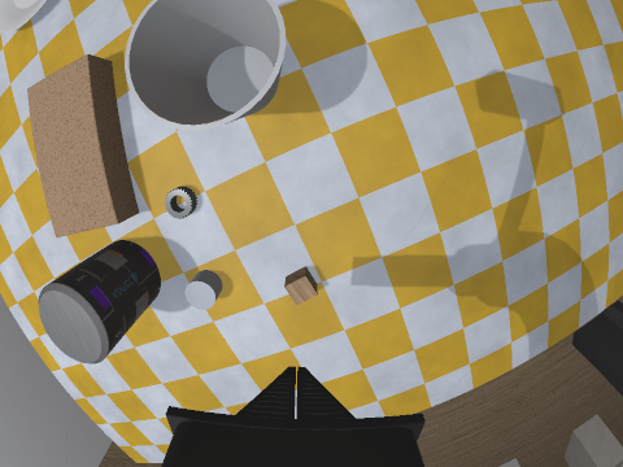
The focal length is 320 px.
- Depth to the cube at (301, 286), please.
- 0.268 m
- distance the cap at (204, 289) and the cube at (301, 286)
- 0.086 m
- What's the range from the camera to the cup at (205, 60)?
- 0.216 m
- camera to the box at (81, 147) distance pls
- 0.211 m
- What's the distance to the can at (99, 300) from the camera position?
- 0.191 m
- Tell me how far into the scene the gear at (174, 205) sits, measured from the camera.
- 0.261 m
- Tell me if the cap at (204, 289) is nearer to the camera than 0.5 m. (yes/no)
- yes
- Estimate the true distance between the box at (81, 147) and the cup at (205, 60).
- 0.129 m
